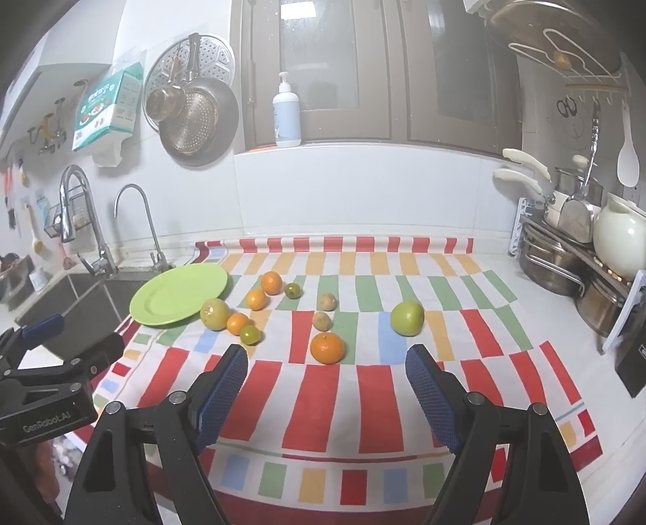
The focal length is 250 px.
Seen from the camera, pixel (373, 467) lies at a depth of 18.0 cm.
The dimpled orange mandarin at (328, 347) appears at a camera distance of 29.0 cm.
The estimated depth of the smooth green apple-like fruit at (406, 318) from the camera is 31.8 cm.
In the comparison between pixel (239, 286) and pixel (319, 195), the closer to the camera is pixel (239, 286).
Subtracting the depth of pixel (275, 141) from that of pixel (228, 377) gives -45.9 cm.
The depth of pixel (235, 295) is 44.4 cm.
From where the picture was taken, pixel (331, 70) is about 45.3 cm away.
